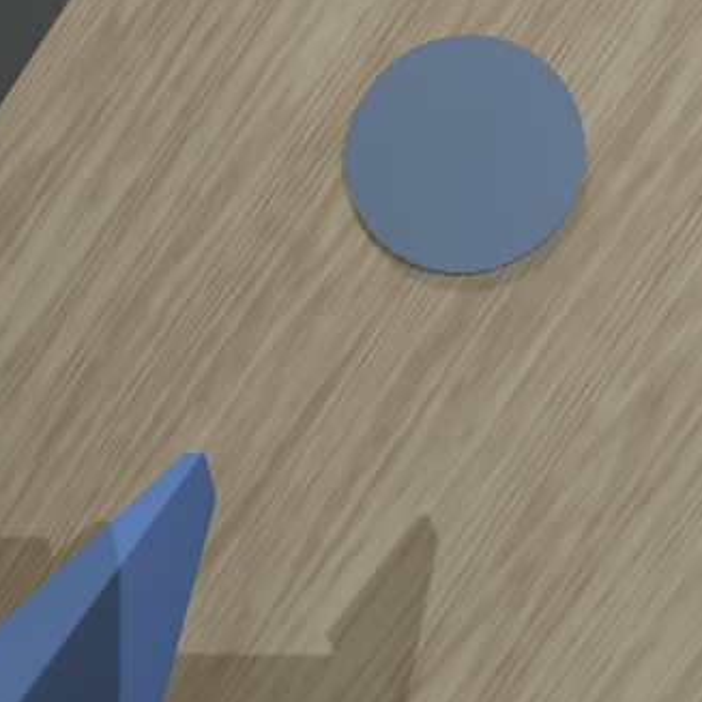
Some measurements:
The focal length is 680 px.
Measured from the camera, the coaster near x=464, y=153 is 268mm away.
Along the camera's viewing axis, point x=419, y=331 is 277mm out.
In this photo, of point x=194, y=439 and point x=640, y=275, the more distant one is point x=194, y=439.
